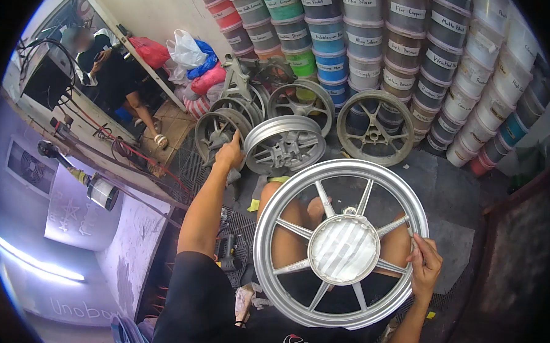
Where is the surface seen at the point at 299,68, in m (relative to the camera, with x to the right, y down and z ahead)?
(0.118, -0.508, 0.823)

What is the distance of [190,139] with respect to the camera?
141.5 centimetres

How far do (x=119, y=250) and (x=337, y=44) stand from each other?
1.628 meters

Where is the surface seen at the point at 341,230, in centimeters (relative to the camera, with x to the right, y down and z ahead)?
(14.0, 12.5, 36.5)

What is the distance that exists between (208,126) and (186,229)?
0.893m

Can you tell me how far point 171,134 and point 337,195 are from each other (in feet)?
5.026

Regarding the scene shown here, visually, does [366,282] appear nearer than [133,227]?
Yes

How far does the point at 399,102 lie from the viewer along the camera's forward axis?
2.096 feet

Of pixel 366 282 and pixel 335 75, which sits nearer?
pixel 366 282

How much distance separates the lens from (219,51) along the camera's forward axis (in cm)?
94.9

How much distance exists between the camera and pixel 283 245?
43.5 centimetres

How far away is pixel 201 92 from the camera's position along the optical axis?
125.9 centimetres

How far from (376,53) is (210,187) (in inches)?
30.52

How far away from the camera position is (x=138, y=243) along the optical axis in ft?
2.562

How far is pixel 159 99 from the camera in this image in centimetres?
190.7

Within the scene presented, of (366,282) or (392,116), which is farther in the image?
(392,116)

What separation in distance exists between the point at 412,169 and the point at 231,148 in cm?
90.2

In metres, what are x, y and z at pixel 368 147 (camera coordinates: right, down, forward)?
(0.548, -0.141, 1.013)

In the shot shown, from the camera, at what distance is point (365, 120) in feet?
2.864

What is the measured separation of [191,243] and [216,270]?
66 mm

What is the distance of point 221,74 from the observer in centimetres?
116.1
